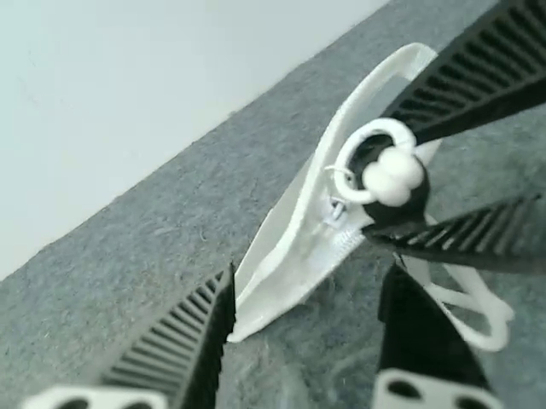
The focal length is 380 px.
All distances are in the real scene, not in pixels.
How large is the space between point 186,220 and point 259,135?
12.0 cm

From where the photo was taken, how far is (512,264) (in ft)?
0.29

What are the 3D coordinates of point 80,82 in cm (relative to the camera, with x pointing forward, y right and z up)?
(40.7, -20.3, 13.3)

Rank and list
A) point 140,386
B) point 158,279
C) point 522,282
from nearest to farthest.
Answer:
point 140,386 < point 522,282 < point 158,279

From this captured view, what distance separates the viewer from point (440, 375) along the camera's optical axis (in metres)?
0.07

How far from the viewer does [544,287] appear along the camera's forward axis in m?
0.22

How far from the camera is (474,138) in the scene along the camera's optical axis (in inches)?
12.01

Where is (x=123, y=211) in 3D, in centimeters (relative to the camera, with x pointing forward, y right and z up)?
(43.5, -16.9, -0.4)

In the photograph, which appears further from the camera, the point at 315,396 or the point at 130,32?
the point at 130,32

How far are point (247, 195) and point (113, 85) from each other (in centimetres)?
20.3

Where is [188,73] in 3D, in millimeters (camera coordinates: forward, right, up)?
(460, -101, 160)

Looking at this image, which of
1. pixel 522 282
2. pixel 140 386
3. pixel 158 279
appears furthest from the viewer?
pixel 158 279

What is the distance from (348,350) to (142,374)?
190 mm

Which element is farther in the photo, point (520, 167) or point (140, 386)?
point (520, 167)

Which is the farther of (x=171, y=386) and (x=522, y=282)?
(x=522, y=282)

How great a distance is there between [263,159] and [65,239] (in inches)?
9.99

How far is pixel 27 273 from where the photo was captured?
43.9 centimetres

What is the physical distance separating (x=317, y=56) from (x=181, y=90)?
0.17m

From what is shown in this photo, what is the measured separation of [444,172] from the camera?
29.7 centimetres

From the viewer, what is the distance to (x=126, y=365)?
8.3 centimetres

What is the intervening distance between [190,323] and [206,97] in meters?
0.42

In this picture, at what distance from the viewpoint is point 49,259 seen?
438mm

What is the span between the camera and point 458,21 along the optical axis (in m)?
0.40
